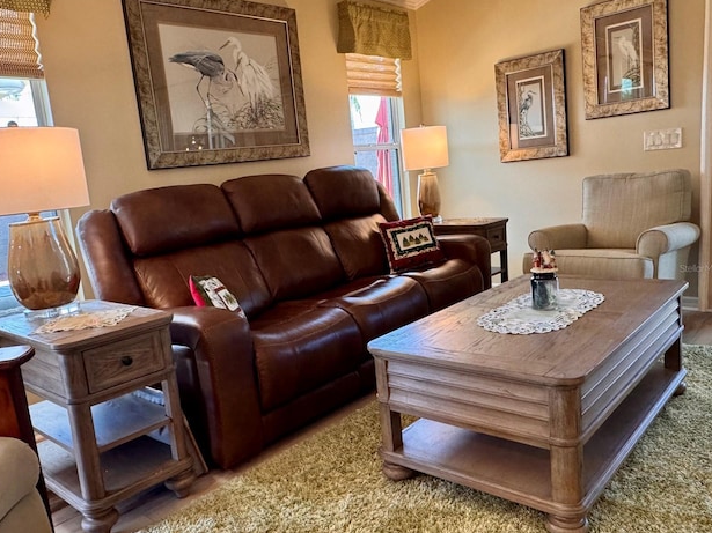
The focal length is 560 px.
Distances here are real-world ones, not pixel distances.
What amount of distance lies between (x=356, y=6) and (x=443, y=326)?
289 cm

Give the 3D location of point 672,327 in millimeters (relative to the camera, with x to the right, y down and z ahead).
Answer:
(1258, 244, 2246)

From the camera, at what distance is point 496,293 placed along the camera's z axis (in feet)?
8.03

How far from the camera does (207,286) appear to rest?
2.38 metres

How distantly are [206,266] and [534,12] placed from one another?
300 centimetres

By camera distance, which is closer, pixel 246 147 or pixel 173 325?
pixel 173 325

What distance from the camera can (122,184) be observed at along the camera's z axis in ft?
9.56

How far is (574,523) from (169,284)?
1851mm

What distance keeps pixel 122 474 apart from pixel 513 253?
340 cm

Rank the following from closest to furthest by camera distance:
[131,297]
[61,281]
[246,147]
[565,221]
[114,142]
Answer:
1. [61,281]
2. [131,297]
3. [114,142]
4. [246,147]
5. [565,221]

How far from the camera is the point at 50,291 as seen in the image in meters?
2.00

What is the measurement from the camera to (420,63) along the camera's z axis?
187 inches

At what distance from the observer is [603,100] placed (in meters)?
3.80

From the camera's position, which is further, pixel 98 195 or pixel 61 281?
pixel 98 195

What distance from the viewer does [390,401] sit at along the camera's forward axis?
188cm

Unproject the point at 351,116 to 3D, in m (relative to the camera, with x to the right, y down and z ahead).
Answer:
(-0.04, -1.15, 4.29)

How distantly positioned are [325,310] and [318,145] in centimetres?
176

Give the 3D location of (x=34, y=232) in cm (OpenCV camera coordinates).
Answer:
(-113, -12, 196)

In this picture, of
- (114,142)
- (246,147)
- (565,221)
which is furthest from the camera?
(565,221)

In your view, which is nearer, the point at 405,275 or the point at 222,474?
the point at 222,474

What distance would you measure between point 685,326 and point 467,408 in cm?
223

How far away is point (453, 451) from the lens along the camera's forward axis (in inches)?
73.1

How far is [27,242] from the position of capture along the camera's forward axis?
1.95 meters
